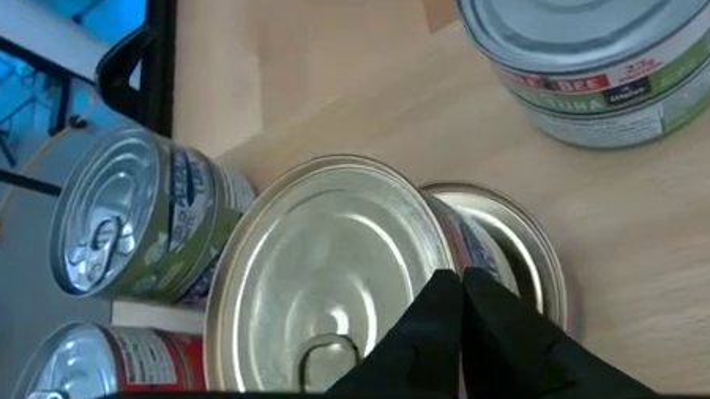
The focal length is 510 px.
### Hey, which is nearer the camera, the point at (464, 43) or the point at (347, 308)?
Of the point at (464, 43) and the point at (347, 308), the camera is closer to the point at (347, 308).

### how about the point at (153, 101), is it farther than 20 centimetres from the camera
True or false?
True.

### How far is the point at (620, 251) from where the picture was taken?
Seen from the camera, the point at (620, 251) lies at a depth of 17.4 centimetres.

### In this picture, how far from the camera is the point at (685, 92)?
The camera is separated from the point at (685, 92) by 15.1 centimetres.

### If I'm looking through this camera, how far away is the point at (685, 261)?
Looking through the camera, the point at (685, 261) is about 16.0 centimetres away.

### Tell me the distance between the camera and the point at (628, 126).
The point at (628, 126) is at a depth of 16.4 centimetres.

